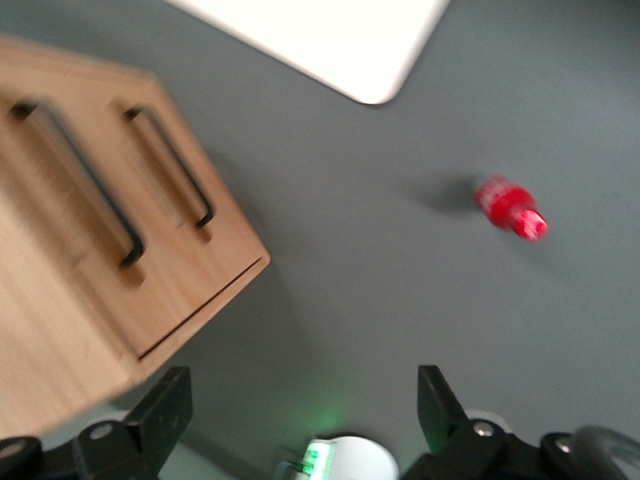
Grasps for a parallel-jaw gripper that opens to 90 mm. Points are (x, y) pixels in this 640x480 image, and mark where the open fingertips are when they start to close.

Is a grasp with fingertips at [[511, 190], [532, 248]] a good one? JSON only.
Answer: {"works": true}

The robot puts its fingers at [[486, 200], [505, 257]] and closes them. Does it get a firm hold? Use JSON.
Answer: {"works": false, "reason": "misses"}

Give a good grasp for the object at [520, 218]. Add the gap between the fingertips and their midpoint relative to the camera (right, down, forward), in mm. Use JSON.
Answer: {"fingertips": [[490, 241], [551, 190]], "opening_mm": 75, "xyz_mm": [200, -24, 393]}

